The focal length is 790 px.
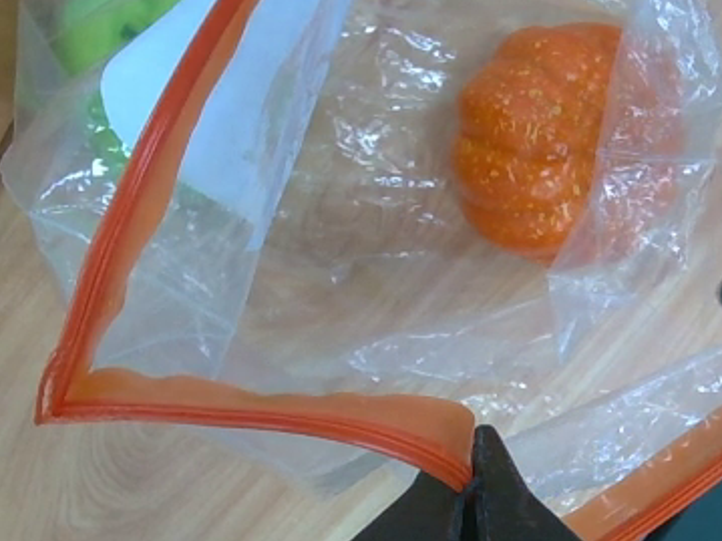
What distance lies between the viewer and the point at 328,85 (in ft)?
0.954

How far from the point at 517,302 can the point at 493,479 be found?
19.0 centimetres

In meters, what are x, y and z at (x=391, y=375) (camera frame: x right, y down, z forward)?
(0.011, 0.039, 0.292)

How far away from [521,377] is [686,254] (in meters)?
0.083

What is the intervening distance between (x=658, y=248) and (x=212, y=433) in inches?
7.16

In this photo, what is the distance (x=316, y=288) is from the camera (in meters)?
0.290

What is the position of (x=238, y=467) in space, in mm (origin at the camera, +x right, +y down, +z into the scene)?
(-44, 72, 289)

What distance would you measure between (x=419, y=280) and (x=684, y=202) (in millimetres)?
109

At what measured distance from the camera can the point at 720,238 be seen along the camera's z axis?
11.77 inches

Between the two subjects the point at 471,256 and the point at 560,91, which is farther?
the point at 471,256

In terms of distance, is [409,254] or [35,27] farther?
[409,254]

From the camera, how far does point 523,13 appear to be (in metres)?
0.295

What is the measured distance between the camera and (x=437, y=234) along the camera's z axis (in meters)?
0.293

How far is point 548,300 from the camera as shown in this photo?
0.295 metres

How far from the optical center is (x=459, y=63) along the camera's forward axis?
0.294 meters

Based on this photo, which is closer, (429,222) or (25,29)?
(25,29)

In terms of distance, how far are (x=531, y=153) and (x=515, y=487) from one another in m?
0.143

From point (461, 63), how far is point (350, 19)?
0.139 ft

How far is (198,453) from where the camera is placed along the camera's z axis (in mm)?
288

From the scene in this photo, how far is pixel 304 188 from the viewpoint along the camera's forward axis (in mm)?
290

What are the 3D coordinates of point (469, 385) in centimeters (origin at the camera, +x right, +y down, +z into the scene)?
(4.1, 4.3, 29.3)
